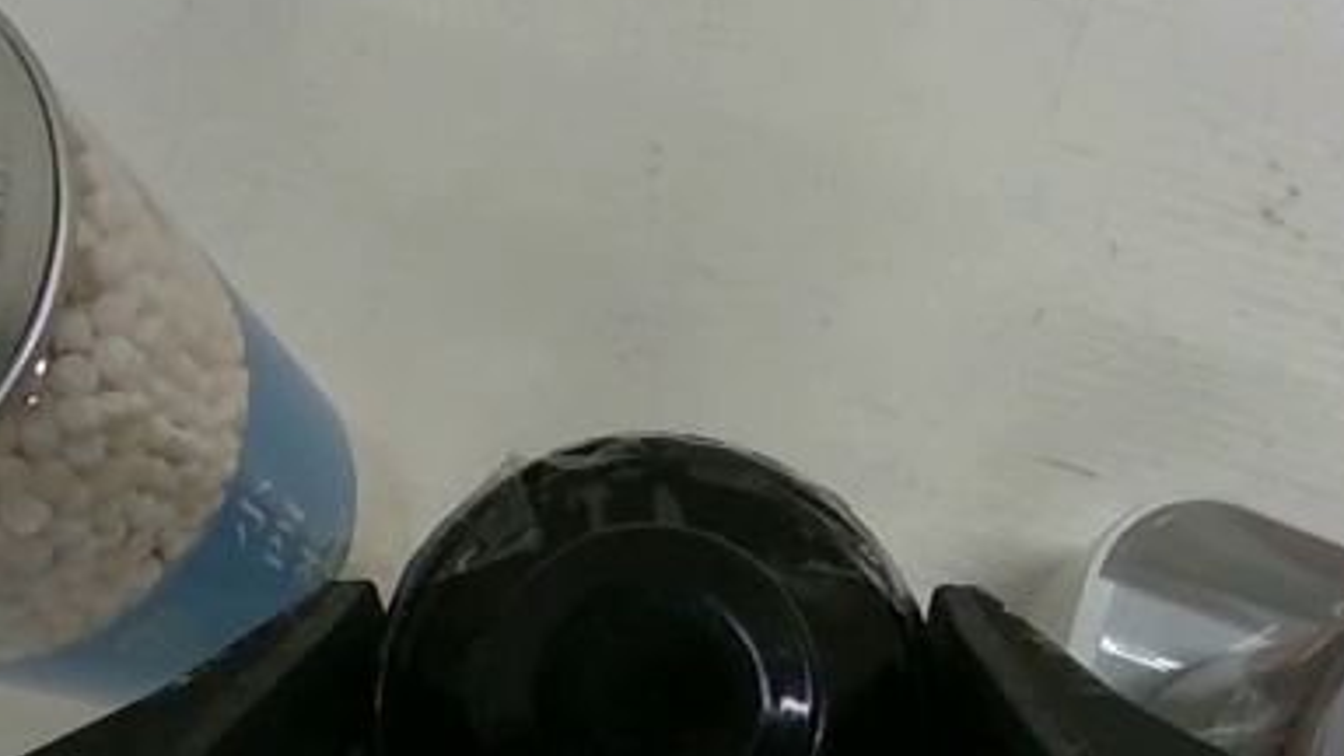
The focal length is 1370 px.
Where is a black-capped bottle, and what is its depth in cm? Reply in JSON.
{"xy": [649, 722], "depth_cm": 12.2}
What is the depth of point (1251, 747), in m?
0.171
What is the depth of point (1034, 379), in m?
0.253
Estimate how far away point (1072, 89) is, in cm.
26.8
